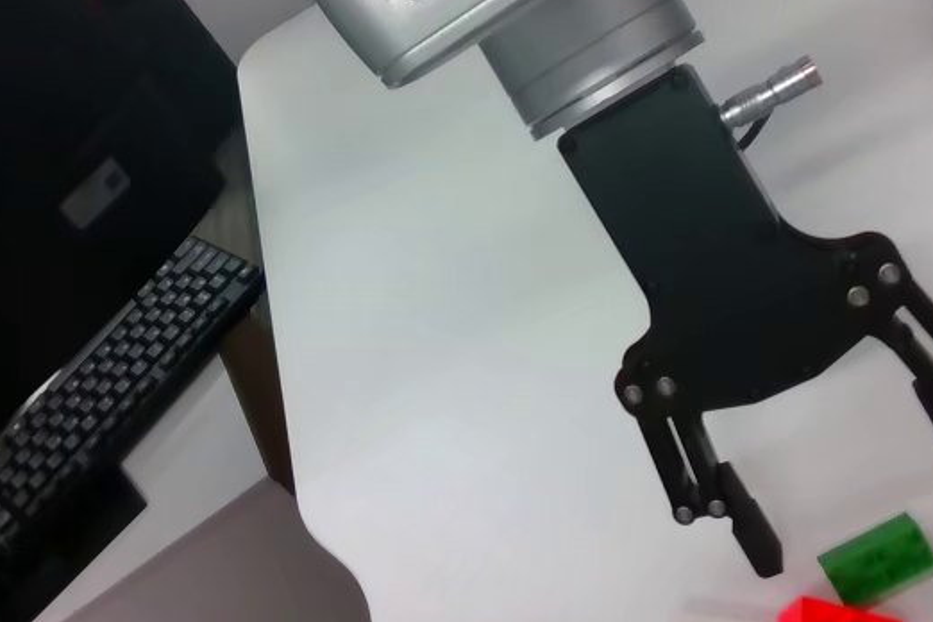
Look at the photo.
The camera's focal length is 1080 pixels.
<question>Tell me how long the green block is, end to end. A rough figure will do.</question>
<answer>3 cm</answer>
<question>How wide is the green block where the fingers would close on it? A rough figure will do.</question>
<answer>2 cm</answer>
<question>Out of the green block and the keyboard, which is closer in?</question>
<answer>the green block</answer>
